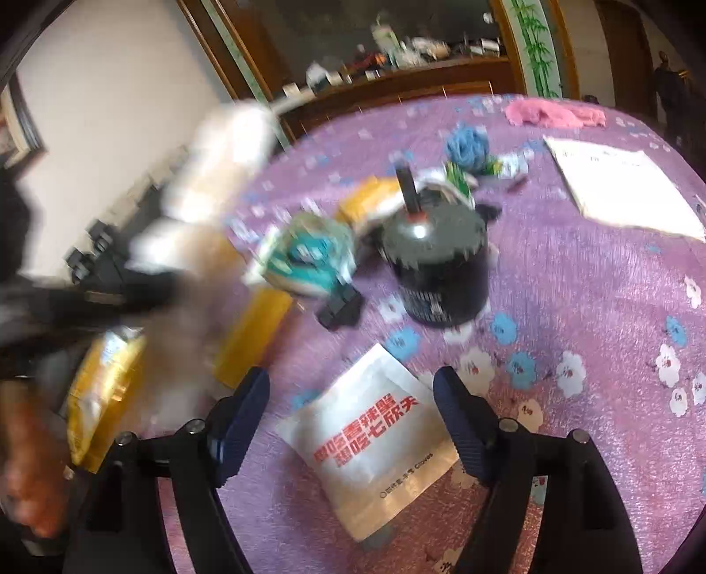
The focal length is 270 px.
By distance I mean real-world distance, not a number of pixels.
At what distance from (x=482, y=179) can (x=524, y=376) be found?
0.569 ft

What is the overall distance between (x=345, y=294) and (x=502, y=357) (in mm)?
104

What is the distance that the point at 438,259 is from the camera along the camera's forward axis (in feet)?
0.371

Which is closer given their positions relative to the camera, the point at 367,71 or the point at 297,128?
the point at 367,71

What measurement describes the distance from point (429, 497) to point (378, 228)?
0.133 metres

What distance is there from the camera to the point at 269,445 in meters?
0.127

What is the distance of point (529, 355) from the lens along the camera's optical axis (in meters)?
0.112

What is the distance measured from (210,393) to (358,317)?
0.122m

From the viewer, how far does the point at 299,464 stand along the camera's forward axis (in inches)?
4.52

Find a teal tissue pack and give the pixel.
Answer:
[309, 256]

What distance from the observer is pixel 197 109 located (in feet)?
3.930

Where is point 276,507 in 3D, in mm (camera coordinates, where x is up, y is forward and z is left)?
(-112, 100, 39)

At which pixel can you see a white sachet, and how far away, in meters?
(375, 446), 0.111 meters

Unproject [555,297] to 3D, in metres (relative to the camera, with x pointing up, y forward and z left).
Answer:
(-0.005, 0.123, -0.115)

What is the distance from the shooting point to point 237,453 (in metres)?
0.069

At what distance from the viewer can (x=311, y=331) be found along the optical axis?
174 mm

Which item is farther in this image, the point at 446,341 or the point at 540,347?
the point at 446,341

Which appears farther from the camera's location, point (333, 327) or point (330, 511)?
point (333, 327)

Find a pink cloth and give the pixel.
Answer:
(552, 115)

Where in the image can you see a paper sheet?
(619, 190)

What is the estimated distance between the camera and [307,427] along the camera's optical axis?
0.128m

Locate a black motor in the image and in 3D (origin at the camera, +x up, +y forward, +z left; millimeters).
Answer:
[437, 265], at (9, 114, -37)

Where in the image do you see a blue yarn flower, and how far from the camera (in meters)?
(466, 146), 0.189 meters
